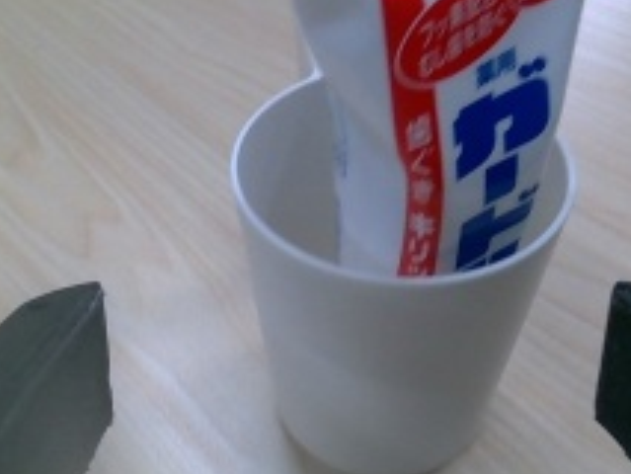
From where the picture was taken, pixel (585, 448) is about 0.20 meters away.
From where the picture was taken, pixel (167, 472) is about 0.20 meters away.
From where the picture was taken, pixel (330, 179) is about 0.19 meters away.
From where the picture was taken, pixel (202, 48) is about 0.38 meters away.
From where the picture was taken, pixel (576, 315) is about 0.24 meters away.
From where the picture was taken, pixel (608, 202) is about 0.28 meters away.
